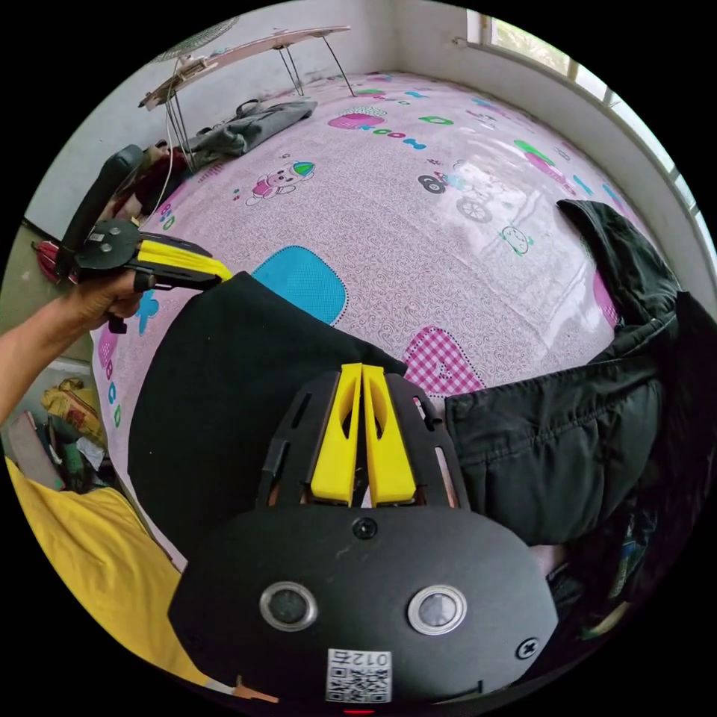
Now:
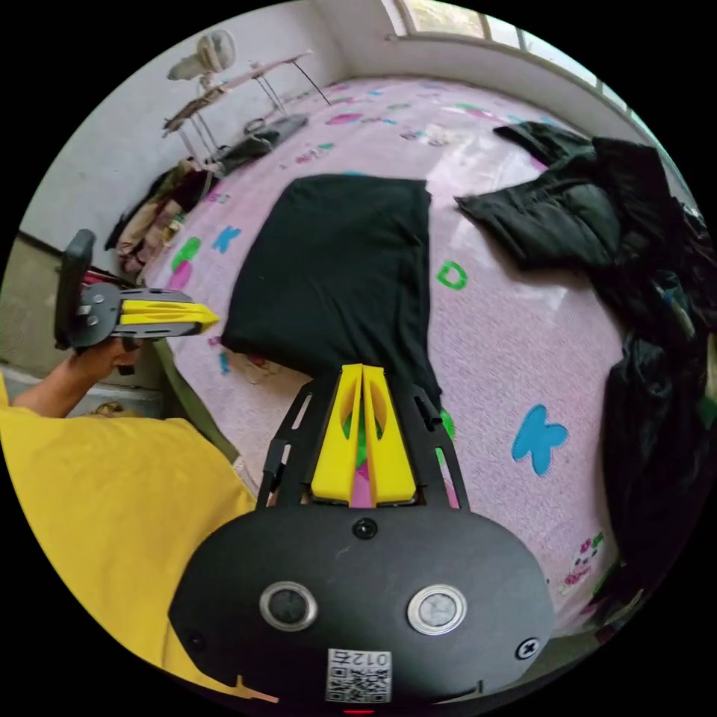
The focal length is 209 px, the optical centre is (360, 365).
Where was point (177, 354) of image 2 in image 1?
[110, 438]
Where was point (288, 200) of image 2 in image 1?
[177, 332]
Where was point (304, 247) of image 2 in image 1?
[191, 448]
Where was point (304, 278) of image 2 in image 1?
[195, 492]
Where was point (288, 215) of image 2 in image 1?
[174, 370]
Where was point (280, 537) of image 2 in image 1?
on the gripper
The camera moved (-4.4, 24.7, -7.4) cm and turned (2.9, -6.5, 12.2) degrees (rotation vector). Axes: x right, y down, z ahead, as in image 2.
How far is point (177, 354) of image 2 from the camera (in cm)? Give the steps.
Match in image 1: (110, 438)
Lens distortion: too large to triangulate
Estimated depth ≈ 29.5 cm
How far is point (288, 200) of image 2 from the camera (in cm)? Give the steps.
Match in image 1: (177, 332)
Lens distortion: too large to triangulate
Estimated depth ≈ 23.4 cm
